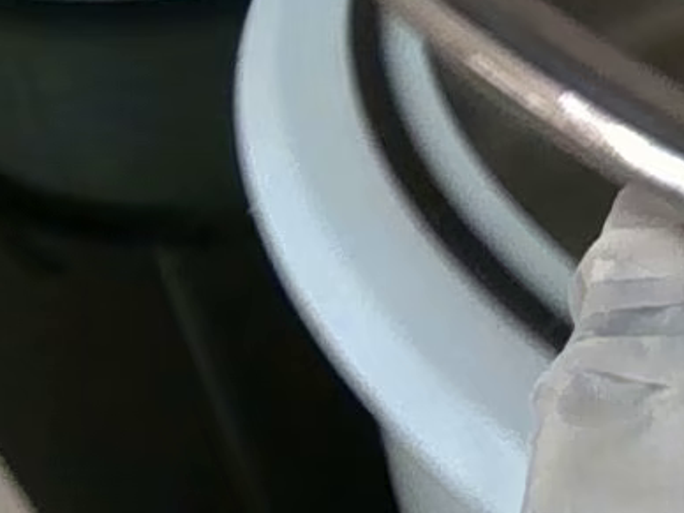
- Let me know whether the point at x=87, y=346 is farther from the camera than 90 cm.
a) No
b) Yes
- a
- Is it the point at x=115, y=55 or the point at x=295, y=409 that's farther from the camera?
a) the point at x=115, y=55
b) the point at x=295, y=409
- a
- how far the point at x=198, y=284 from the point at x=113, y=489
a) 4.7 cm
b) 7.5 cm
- b
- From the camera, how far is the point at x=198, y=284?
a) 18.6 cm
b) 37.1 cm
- b
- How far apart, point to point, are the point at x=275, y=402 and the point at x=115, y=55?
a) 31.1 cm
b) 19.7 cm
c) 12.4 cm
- b
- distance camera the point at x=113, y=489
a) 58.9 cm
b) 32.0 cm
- b
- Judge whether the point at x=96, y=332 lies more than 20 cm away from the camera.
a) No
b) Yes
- b
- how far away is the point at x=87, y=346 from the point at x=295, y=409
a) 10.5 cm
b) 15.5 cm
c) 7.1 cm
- c
